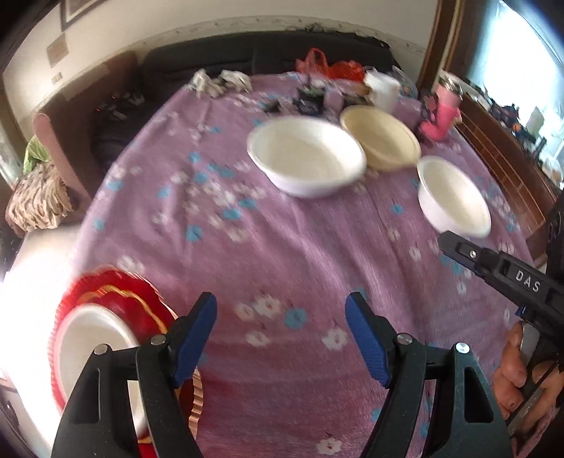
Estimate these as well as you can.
I want to know how far pixel (226, 150) is from the camera. Give it in inches. Leave out the unit.
Answer:
12.9
I wonder if pixel (120, 114) is further away from the camera than pixel (439, 257).
Answer:
Yes
distance from camera to pixel (194, 107) in inches? Leave out the unit.
Answer:
16.7
